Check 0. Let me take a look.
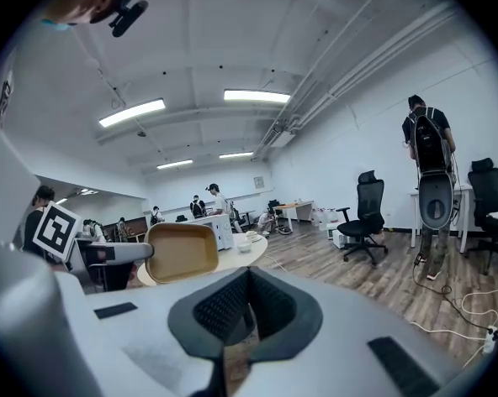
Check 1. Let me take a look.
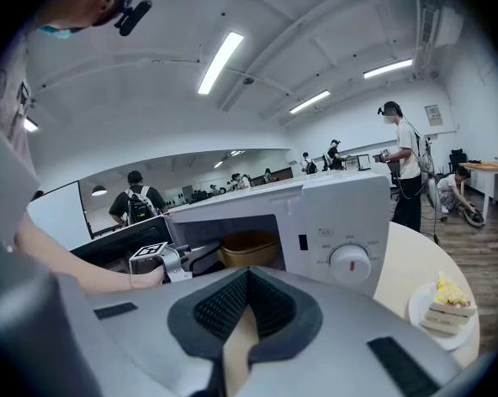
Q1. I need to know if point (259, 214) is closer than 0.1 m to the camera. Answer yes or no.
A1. no

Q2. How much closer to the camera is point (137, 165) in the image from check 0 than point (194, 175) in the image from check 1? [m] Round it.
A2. 1.4 m

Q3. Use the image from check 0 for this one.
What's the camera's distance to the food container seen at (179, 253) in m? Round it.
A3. 0.2 m

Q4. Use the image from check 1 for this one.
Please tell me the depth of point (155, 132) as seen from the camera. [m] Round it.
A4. 2.3 m

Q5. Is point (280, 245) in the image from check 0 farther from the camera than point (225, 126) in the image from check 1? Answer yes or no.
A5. no

